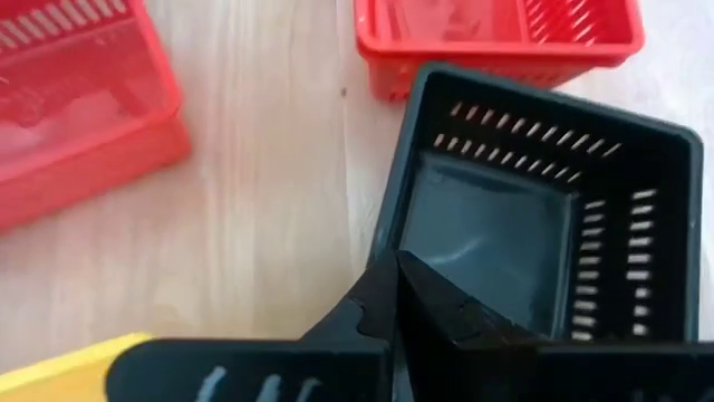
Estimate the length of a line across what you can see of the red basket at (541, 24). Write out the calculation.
True size ≈ 10.6 cm
Edge pixels: (358, 50), (638, 50)
Size in pixels = 638 - 358 = 280 px
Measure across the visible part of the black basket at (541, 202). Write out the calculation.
True size ≈ 11.1 cm
Edge pixels: (391, 172), (699, 253)
Size in pixels = √((699 - 391)² + (253 - 172)²) = 318 px
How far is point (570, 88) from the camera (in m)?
0.199
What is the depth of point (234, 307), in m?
0.162
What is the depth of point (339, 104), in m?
0.189
